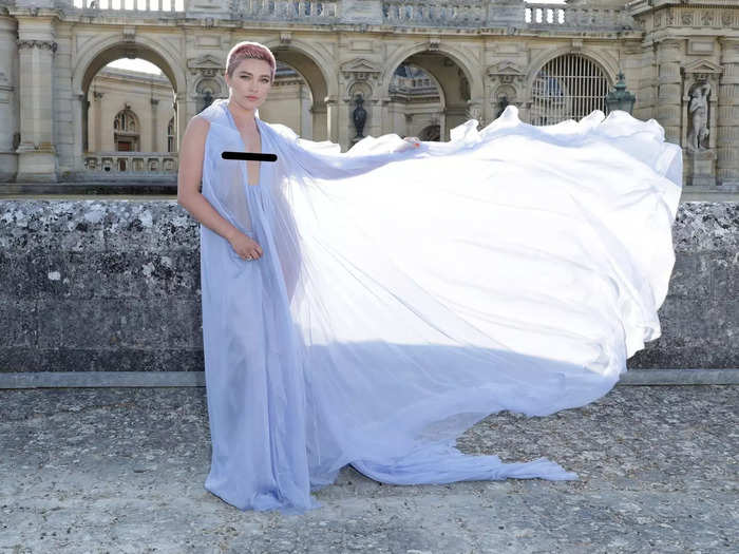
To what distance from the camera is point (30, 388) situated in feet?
16.7

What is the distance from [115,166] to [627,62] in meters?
16.0

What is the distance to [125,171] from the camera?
24.8 meters

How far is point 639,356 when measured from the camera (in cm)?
541

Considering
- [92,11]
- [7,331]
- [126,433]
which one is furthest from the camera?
[92,11]

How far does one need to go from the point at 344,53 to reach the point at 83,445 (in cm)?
2280

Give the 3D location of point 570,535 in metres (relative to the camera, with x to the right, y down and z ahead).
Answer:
(0.69, 0.89, 2.98)

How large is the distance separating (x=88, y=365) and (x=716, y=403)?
365 cm

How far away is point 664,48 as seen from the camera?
25891 mm

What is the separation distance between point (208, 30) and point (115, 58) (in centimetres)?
404

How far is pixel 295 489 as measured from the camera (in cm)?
334

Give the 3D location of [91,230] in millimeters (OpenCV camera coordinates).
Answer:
(-1635, -273, 5094)

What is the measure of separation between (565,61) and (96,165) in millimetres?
14850

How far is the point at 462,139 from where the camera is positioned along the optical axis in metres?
4.25

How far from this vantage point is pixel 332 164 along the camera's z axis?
394 cm

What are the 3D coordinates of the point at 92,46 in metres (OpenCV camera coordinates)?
(-7.83, -6.50, 24.47)

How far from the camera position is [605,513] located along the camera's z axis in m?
3.20

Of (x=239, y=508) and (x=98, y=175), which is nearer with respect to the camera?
(x=239, y=508)

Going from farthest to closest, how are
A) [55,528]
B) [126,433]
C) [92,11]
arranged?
1. [92,11]
2. [126,433]
3. [55,528]

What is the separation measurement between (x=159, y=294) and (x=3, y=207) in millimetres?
1027

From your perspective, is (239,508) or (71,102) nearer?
(239,508)

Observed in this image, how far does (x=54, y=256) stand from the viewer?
5.07 metres

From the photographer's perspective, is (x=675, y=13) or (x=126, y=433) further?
(x=675, y=13)
